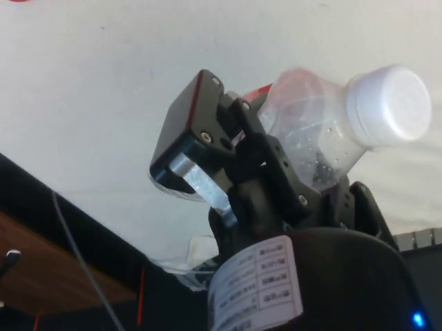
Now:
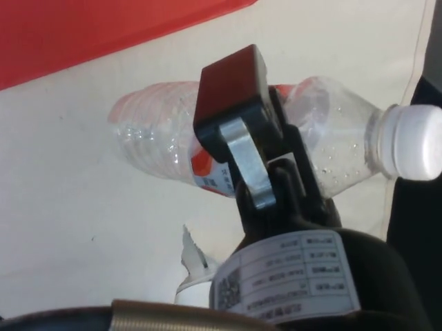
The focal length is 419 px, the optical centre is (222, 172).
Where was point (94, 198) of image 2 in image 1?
[156, 116]
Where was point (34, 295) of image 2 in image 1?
[121, 206]
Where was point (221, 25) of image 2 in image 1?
out of view
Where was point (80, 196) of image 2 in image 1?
[141, 114]
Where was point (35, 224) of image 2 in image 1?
[105, 140]
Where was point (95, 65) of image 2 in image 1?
out of view
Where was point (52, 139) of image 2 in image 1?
[99, 52]
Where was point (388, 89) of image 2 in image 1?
out of view
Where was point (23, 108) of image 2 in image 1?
[62, 18]
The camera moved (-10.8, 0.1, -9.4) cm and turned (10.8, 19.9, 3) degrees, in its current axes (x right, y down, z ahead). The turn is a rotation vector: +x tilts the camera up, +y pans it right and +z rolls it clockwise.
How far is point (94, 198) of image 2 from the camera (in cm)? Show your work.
In image 1: (156, 116)
Lens distortion: small
Corrected for the turn = (156, 116) rotated by (-10.8, -19.9, -3) degrees = (-9, 202)
Parallax in x = -9 - 94 = -103 px
Pixels from centre = -9 - 222 = -231 px
Depth = (focal length · move right - pixels from centre · move ahead) / parallax = (419 · (-10.8) - (-231) · (-9.4)) / (-103) = (-4525.2 - 2171.4) / (-103) = -6696.6 / (-103) = 65.0 cm
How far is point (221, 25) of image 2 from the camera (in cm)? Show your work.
In image 1: out of view, so can't triangulate
Depth by eye ≈ 51.2 cm
